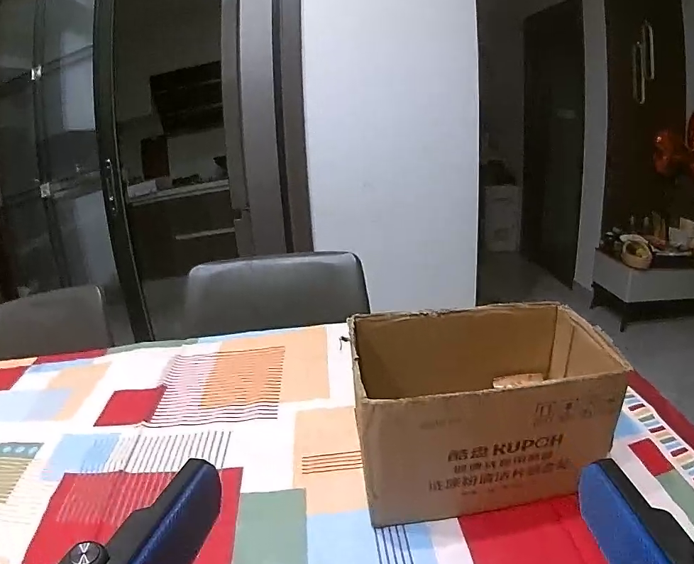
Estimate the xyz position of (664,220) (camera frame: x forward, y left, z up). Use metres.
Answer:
(2.216, -1.975, 0.463)

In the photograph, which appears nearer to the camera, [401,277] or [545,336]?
[545,336]

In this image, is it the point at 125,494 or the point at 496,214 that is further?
the point at 496,214

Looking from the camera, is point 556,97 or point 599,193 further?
point 556,97

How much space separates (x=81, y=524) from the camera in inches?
14.08

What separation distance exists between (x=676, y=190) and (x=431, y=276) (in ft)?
6.402

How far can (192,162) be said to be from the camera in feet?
11.720

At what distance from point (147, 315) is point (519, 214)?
300.7cm

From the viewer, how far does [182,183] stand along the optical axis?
3392 millimetres

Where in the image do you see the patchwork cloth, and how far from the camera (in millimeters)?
(235,538), 350 millimeters

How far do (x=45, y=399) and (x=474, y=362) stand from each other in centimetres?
69.5

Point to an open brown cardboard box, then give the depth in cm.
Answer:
(490, 445), 31.5 cm

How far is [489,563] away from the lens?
0.974ft

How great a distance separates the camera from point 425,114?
1380 mm

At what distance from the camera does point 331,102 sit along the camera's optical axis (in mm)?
1354

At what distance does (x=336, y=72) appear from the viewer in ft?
4.328

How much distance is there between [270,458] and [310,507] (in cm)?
9.2

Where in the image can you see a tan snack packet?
[514, 382]

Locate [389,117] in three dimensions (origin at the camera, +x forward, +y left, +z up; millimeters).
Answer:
(1379, -130, 551)

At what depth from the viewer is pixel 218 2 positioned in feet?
9.559
